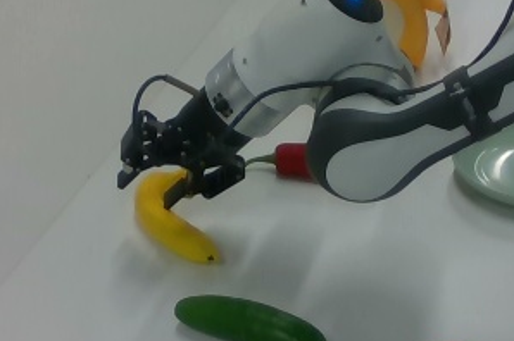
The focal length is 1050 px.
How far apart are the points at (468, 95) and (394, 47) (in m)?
0.122
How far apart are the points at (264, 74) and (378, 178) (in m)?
0.151
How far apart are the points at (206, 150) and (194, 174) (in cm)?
6.7
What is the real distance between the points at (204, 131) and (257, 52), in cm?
11.1
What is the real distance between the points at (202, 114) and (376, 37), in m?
0.196
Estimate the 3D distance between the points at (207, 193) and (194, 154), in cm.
6.7
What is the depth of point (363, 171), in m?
0.944
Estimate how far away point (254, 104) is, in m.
1.019
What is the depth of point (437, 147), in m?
0.934
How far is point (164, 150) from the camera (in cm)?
111.9
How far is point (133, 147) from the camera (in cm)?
111.1
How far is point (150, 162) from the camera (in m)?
1.127
